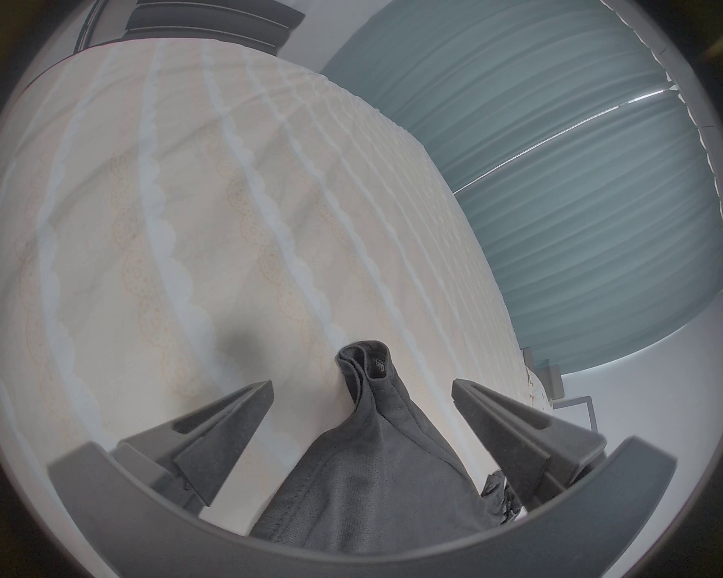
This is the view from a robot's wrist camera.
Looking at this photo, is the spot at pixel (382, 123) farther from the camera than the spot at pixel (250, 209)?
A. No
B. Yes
B
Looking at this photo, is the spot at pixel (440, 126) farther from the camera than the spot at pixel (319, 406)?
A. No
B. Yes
B
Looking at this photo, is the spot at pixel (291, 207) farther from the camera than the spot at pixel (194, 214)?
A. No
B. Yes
B
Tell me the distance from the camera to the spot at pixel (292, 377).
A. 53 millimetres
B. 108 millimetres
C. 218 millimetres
B
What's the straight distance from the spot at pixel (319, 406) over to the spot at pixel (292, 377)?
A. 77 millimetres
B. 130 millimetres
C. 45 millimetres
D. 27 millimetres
D
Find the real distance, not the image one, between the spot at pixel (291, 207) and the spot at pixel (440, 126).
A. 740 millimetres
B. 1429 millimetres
B
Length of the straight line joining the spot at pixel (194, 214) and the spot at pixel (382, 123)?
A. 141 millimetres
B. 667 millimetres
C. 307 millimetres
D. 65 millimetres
B
